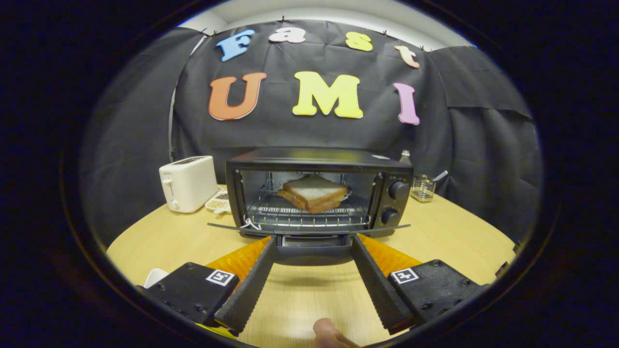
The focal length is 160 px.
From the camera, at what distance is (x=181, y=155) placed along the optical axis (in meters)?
0.654

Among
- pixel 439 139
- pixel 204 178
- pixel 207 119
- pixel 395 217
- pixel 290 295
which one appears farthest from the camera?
pixel 439 139

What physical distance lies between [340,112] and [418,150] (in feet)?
1.705

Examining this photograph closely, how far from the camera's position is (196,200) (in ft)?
1.273

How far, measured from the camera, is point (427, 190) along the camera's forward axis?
514 mm

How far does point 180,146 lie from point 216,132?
0.921 feet

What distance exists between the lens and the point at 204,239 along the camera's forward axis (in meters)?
0.268

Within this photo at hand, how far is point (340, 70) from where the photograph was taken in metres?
0.672

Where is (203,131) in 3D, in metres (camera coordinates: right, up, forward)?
(-0.565, 0.290, 0.637)

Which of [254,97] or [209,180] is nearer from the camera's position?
[209,180]

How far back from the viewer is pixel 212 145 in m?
0.659

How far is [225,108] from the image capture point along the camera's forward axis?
63.0cm

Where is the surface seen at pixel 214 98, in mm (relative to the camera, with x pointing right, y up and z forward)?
(-526, 500, 609)

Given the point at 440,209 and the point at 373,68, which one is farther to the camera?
the point at 373,68

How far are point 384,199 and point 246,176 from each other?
0.261 meters

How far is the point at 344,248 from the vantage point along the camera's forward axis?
14.2cm

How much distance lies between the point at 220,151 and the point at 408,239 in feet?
2.756

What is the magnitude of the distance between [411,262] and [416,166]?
903 millimetres

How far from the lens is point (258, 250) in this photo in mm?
118

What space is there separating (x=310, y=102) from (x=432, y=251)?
31.43 inches

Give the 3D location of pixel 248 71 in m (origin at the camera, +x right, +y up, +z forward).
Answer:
(-0.352, 0.680, 0.609)

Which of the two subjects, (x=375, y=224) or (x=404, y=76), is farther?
(x=404, y=76)

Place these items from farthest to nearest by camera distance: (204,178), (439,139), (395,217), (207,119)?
(439,139), (207,119), (204,178), (395,217)
